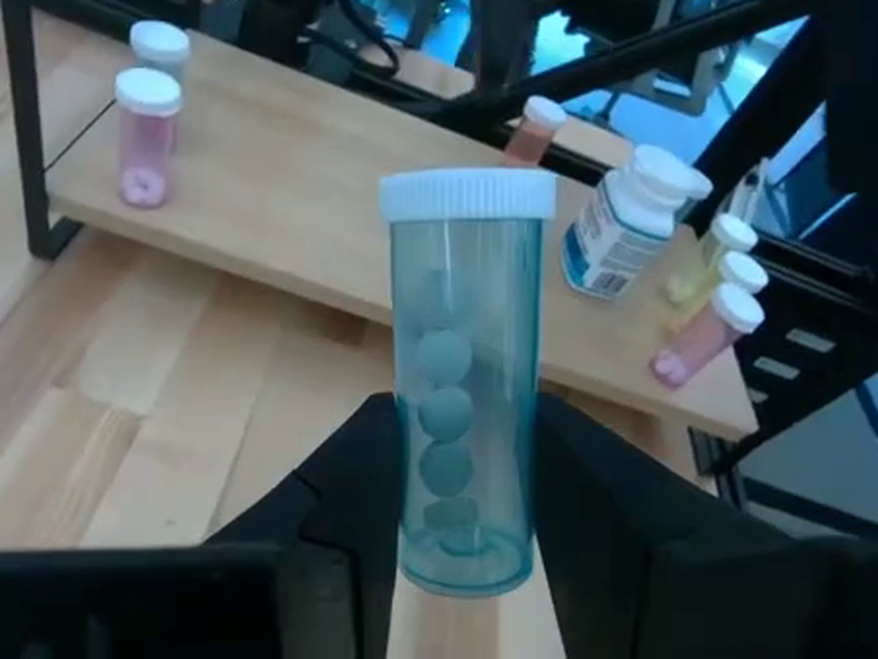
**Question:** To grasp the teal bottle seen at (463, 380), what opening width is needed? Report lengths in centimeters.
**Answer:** 2.1

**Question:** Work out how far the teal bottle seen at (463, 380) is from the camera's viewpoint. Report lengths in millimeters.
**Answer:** 89

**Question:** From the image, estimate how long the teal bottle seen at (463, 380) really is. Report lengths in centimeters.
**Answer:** 6.1

